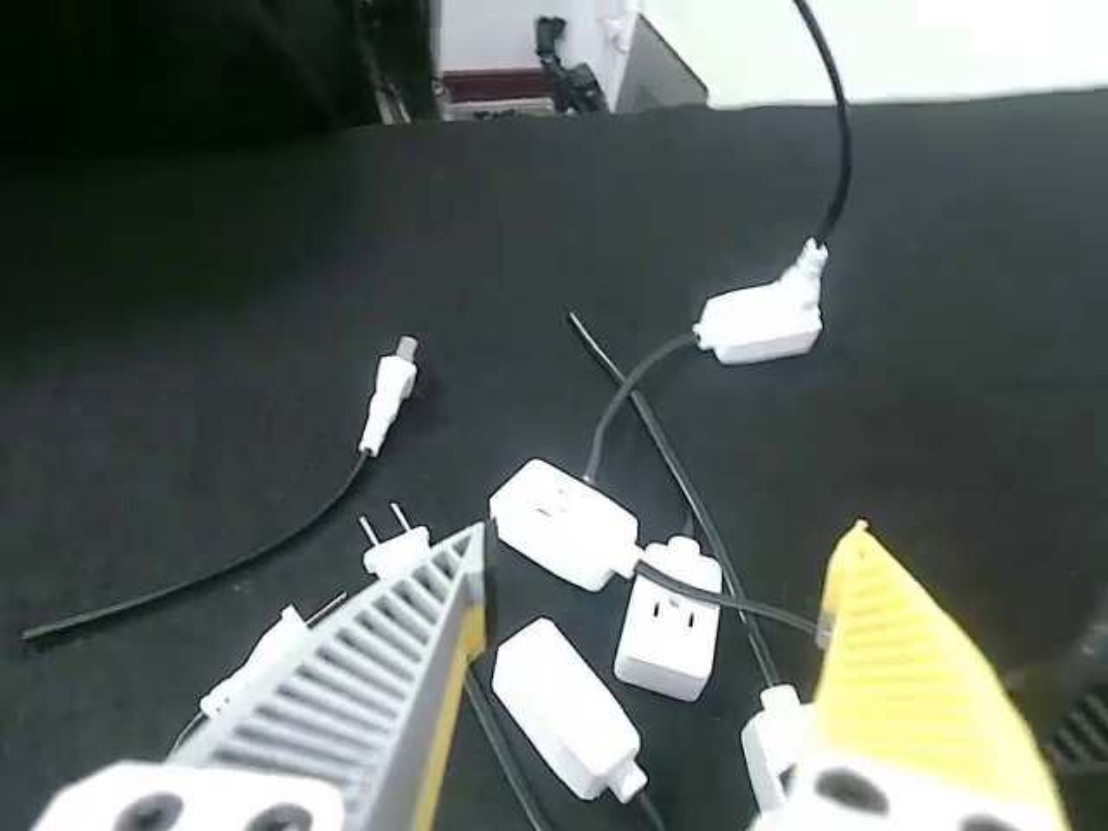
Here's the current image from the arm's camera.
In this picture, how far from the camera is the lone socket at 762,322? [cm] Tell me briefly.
The depth of the lone socket at 762,322 is 35.2 centimetres.
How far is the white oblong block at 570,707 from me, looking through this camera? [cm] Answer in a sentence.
The white oblong block at 570,707 has a depth from the camera of 23.4 centimetres.
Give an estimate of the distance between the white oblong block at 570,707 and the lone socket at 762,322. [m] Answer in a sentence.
Taking depth into account, the white oblong block at 570,707 and the lone socket at 762,322 are 0.196 metres apart.
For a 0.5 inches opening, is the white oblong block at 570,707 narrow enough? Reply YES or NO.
NO
